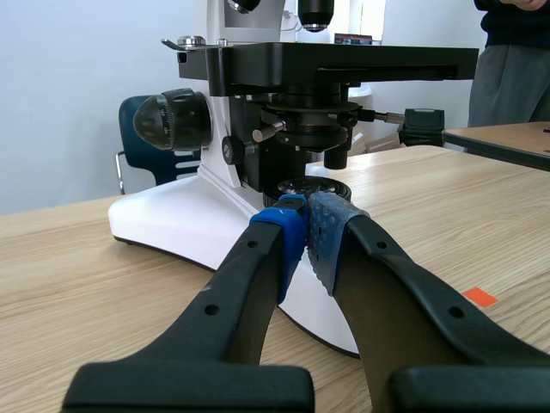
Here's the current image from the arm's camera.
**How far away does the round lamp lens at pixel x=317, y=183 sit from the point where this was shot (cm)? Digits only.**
25.2

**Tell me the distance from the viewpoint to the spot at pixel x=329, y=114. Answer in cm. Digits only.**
20.0

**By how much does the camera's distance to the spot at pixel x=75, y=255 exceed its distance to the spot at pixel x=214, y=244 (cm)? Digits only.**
6.3

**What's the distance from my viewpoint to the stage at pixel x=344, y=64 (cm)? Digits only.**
14.7

